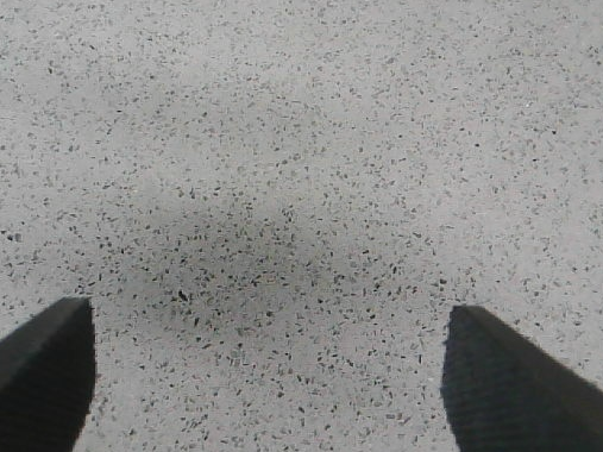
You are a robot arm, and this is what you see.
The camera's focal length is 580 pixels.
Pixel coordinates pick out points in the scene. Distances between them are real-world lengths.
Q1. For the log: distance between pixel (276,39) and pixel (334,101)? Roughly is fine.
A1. approx 5 cm

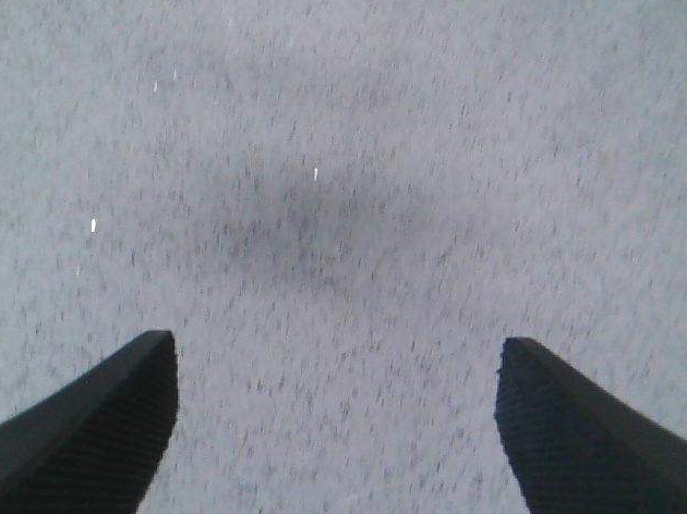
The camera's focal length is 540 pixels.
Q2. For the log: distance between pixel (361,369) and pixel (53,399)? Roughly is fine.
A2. approx 23 cm

